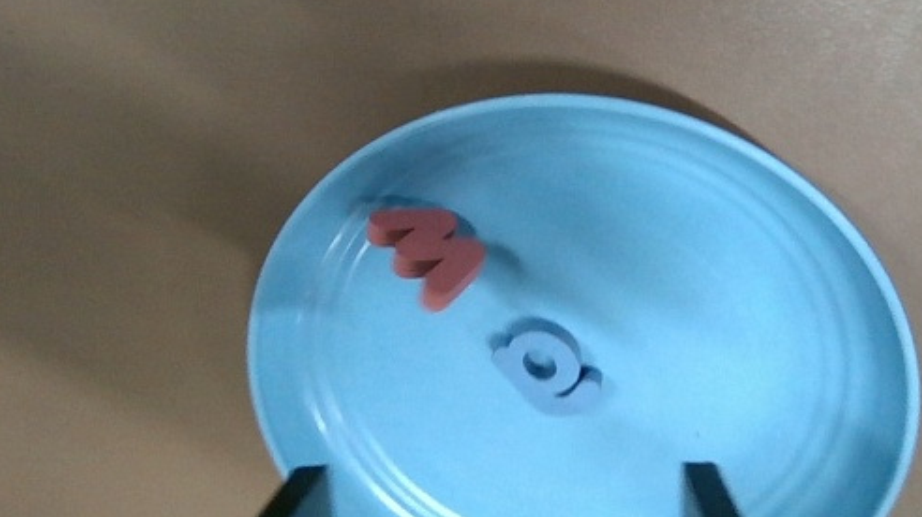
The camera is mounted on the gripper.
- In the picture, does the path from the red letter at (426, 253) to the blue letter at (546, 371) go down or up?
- Down
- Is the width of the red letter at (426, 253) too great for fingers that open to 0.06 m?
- Nope
